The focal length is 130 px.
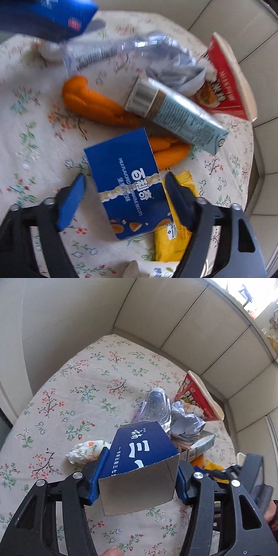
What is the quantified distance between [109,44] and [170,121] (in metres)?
0.169

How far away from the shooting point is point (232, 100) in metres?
0.128

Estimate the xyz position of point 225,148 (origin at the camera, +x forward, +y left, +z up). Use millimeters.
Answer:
(197, -155, -16)

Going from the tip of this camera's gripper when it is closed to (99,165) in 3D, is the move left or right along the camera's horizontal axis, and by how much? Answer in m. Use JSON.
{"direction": "left", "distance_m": 0.021}

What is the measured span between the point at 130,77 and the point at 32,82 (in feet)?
0.443

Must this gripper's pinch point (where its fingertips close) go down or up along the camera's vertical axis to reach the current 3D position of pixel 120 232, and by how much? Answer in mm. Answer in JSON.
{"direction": "down", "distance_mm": 46}

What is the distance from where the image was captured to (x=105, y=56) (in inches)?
6.51

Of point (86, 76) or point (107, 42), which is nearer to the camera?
point (86, 76)

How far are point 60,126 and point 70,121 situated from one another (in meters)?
0.012

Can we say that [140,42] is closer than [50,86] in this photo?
No

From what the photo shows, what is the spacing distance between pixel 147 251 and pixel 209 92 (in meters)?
0.218

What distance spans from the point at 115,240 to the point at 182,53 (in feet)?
0.678

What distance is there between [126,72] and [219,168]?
203 mm

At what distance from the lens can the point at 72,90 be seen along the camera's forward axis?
0.112 m

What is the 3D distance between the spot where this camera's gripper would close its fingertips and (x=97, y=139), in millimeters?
49

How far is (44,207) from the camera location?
0.188ft

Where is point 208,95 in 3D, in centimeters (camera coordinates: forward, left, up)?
(16.0, -9.8, 6.0)

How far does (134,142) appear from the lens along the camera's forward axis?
0.108 metres

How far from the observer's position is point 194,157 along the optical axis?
167 millimetres

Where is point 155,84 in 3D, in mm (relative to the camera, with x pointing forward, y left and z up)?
(107, -15, 47)

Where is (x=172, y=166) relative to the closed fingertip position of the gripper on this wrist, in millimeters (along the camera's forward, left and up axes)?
(25, -53, 6)

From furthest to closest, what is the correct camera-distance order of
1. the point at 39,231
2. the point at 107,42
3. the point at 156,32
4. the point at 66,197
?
the point at 156,32 → the point at 107,42 → the point at 66,197 → the point at 39,231

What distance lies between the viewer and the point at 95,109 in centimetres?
11.7

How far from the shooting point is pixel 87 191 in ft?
0.378

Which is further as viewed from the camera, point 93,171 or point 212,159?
point 212,159

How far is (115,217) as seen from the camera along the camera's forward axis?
0.326 feet

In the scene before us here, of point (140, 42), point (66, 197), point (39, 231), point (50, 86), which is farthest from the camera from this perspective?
point (140, 42)
